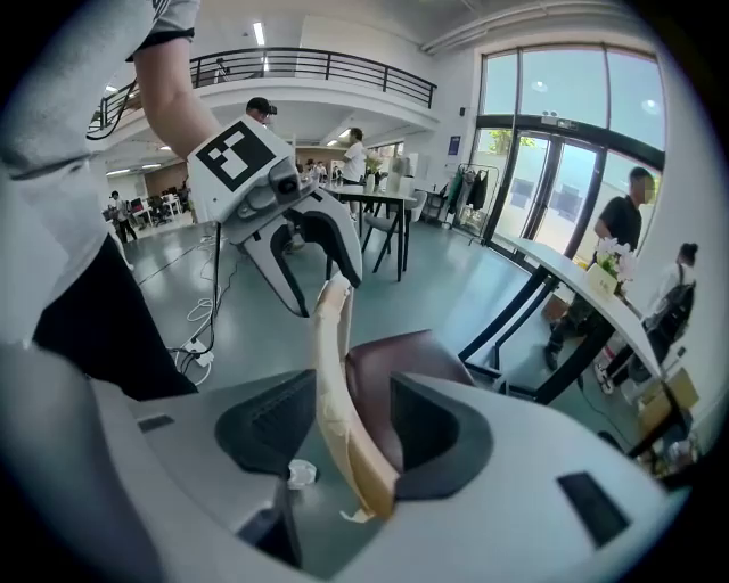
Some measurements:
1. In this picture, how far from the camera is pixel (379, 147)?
4.80 meters
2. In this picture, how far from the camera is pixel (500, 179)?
2.42 meters
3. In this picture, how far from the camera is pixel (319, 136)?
4.31 meters
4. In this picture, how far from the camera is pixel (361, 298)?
1.33 meters
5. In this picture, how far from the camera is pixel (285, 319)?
1.08 meters
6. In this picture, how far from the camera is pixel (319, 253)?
1.88 meters
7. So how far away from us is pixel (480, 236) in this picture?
3.19 meters
